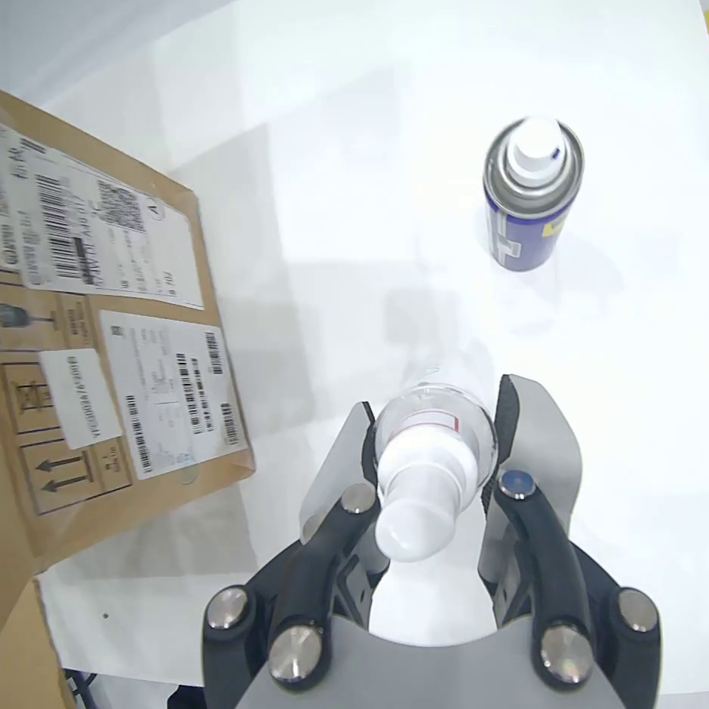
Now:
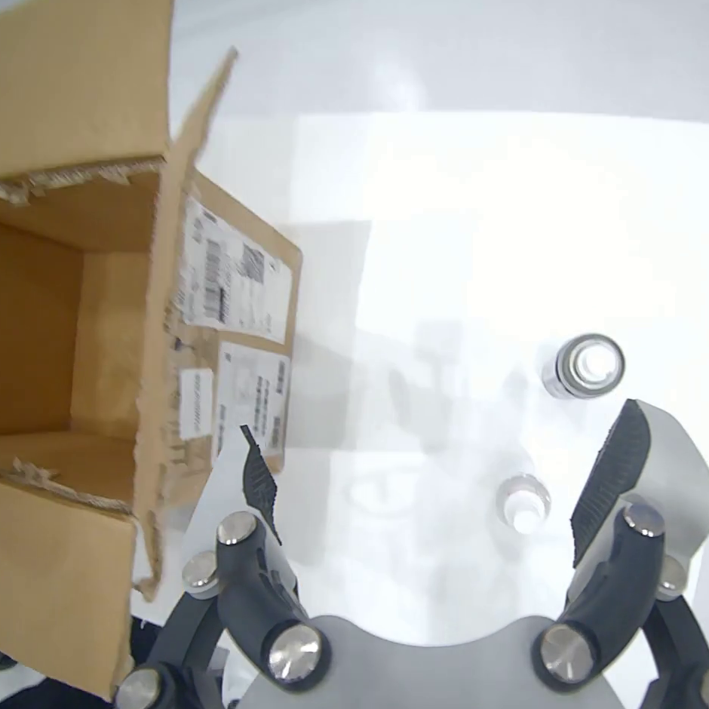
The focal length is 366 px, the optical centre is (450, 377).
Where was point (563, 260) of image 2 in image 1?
[482, 97]
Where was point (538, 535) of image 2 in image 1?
hidden
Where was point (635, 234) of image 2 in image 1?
[562, 36]
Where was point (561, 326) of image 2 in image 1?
hidden
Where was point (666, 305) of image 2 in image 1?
[628, 112]
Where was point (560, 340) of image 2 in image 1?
hidden
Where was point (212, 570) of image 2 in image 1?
on the gripper
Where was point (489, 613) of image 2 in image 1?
hidden
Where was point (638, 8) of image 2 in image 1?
out of view
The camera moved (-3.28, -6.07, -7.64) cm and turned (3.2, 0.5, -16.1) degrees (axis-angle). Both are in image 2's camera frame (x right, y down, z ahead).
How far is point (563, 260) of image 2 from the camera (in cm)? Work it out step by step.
In image 1: (482, 97)
Lens distortion: too large to triangulate
Depth ≈ 33.3 cm
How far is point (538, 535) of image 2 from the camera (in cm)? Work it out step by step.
In image 1: hidden, so can't triangulate
Depth ≈ 33.1 cm
